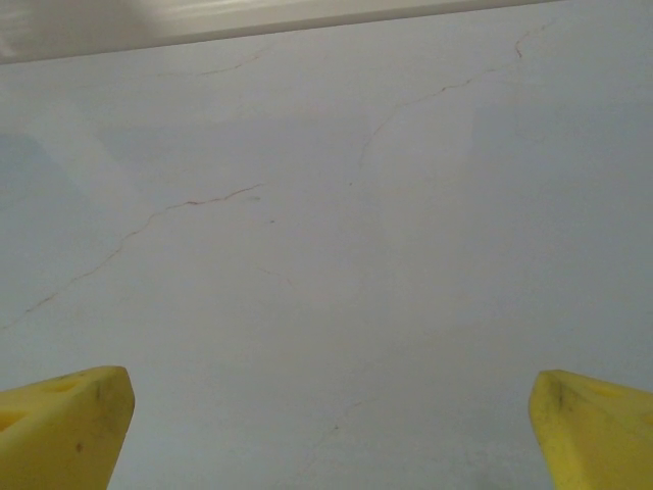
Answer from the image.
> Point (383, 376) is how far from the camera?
16.4 centimetres
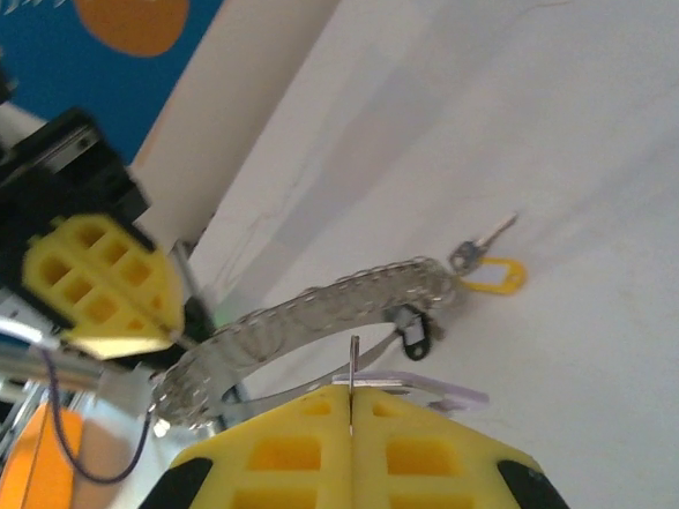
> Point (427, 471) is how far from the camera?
7.3 centimetres
